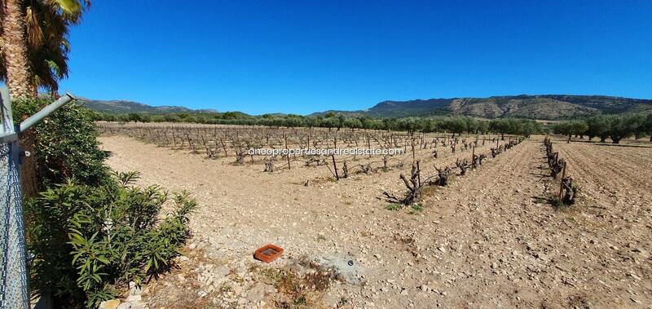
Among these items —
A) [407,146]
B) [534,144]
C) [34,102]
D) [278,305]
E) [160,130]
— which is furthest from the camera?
[160,130]

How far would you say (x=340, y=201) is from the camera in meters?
8.59

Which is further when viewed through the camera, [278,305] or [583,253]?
[583,253]

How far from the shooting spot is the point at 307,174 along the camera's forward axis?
1273 cm

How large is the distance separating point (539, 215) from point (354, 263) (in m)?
6.02

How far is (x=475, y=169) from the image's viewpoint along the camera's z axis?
1409cm

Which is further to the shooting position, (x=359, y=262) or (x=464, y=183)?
(x=464, y=183)

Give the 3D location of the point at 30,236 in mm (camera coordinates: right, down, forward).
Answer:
(-4265, 1188, 3682)

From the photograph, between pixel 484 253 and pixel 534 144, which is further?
pixel 534 144

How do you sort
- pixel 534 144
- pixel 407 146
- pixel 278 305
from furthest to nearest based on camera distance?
pixel 534 144 → pixel 407 146 → pixel 278 305

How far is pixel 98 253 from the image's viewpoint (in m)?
3.20

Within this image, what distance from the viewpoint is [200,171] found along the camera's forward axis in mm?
13172

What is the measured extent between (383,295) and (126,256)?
391 centimetres

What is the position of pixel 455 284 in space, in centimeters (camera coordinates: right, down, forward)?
(219, 220, 433)

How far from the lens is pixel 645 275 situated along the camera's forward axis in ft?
14.9

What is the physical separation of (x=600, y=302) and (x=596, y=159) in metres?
22.2

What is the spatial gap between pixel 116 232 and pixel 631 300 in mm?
7679

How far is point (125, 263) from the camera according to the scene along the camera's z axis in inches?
143

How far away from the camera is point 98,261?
3346 millimetres

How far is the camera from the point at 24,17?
6.67 metres

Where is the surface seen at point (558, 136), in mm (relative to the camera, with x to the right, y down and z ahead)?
(58956, -4543, 64625)

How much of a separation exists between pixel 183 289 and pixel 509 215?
8.19 meters

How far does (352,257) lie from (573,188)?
7667 millimetres
